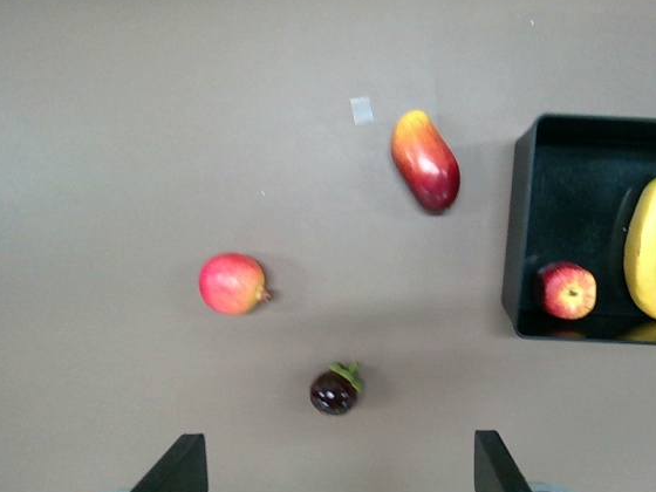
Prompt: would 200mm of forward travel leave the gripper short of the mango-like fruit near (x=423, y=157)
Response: Yep

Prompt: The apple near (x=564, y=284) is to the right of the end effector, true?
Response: Yep

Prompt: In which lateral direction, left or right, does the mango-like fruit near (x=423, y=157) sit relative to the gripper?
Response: Right

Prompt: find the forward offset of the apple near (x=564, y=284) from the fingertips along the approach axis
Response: About 36.2cm

